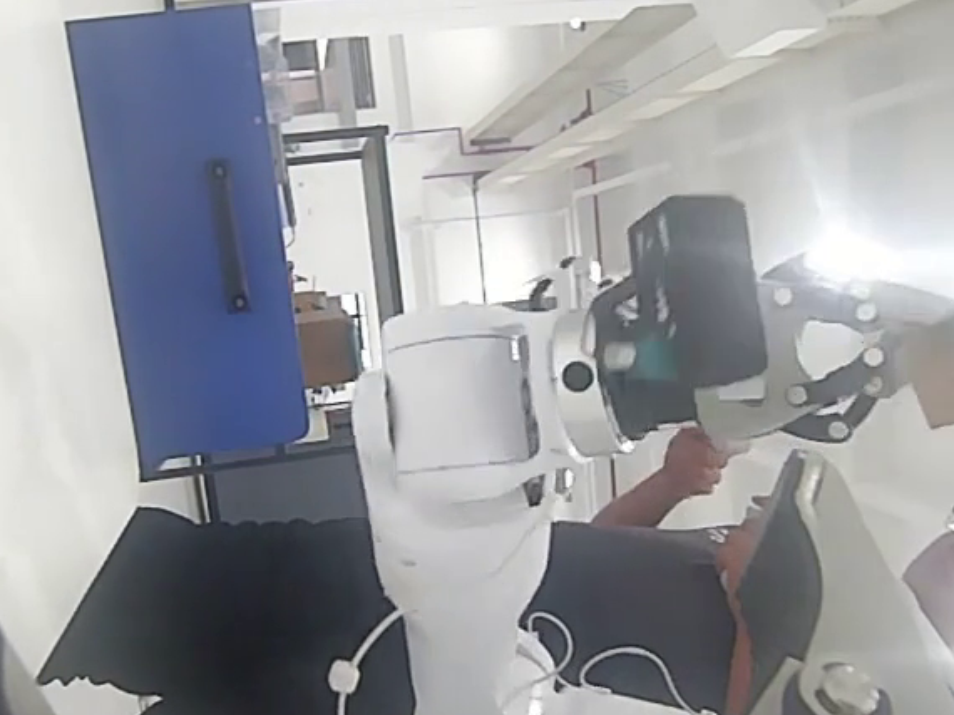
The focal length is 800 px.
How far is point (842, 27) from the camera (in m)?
5.890
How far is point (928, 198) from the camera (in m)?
5.509
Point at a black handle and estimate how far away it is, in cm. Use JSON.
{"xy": [216, 166], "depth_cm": 70.8}
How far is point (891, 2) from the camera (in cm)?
541.5
